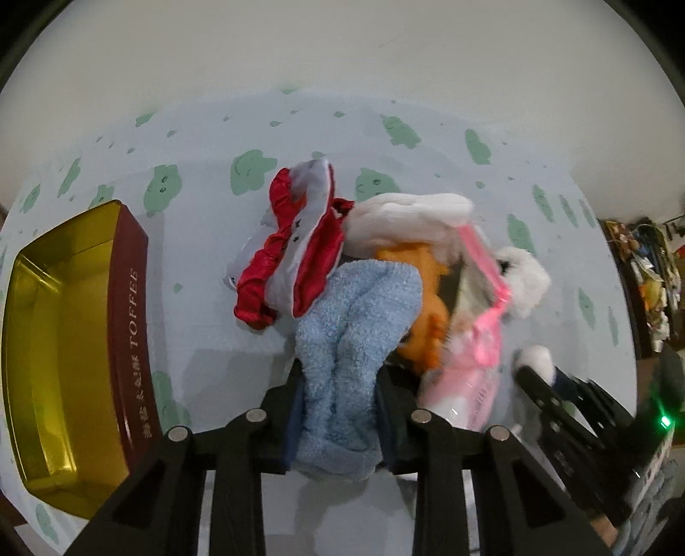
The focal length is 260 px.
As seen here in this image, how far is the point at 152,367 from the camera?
152 mm

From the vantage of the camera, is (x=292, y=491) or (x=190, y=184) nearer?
(x=292, y=491)

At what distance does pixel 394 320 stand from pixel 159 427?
17.8 centimetres

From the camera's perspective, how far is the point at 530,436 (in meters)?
0.17

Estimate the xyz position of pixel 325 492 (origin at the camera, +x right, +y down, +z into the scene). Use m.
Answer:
(-0.009, 0.138, 0.143)

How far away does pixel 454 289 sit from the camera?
0.521ft

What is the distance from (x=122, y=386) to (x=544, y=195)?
0.51m

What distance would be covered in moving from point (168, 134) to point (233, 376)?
28.5 cm

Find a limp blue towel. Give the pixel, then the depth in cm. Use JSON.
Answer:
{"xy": [351, 325], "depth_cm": 10.6}

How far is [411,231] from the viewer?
139 mm

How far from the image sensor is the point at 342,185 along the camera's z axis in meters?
0.22

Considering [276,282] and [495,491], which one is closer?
[495,491]

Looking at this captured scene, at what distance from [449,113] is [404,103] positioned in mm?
74

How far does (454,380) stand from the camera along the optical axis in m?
0.13

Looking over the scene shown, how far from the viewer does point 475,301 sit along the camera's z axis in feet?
0.45

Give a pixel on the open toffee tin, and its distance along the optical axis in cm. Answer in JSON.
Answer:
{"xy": [128, 308], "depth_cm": 13.8}

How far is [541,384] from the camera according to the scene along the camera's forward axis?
0.532 feet

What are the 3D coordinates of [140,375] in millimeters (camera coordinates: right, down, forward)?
(-137, 57, 136)

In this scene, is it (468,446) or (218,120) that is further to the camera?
(218,120)
